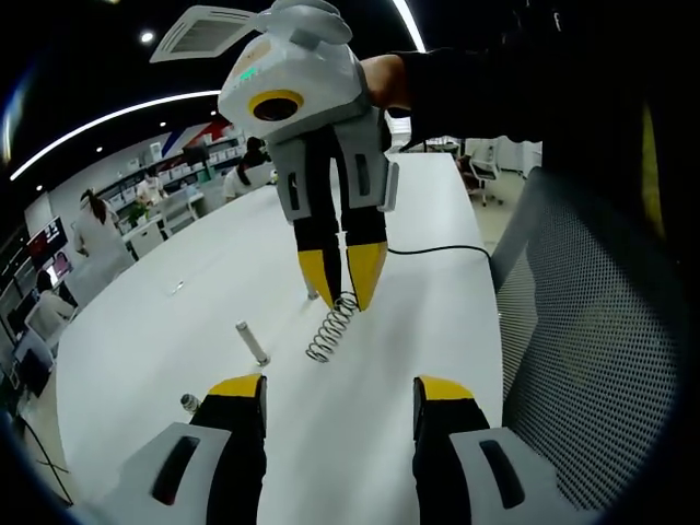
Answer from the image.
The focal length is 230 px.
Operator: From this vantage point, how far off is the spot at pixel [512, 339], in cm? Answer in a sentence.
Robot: In this image, the depth of the spot at pixel [512, 339] is roughly 20.9 cm.
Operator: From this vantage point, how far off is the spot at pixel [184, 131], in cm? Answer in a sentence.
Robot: In this image, the depth of the spot at pixel [184, 131] is roughly 380.8 cm.
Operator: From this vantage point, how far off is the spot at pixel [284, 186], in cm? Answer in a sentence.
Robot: In this image, the depth of the spot at pixel [284, 186] is roughly 15.1 cm.
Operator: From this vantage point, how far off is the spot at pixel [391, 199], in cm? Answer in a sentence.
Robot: In this image, the depth of the spot at pixel [391, 199] is roughly 13.0 cm.
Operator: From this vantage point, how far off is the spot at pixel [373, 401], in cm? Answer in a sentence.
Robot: In this image, the depth of the spot at pixel [373, 401] is roughly 17.7 cm.
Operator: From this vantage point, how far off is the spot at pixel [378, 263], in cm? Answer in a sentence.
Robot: In this image, the depth of the spot at pixel [378, 263] is roughly 14.0 cm.
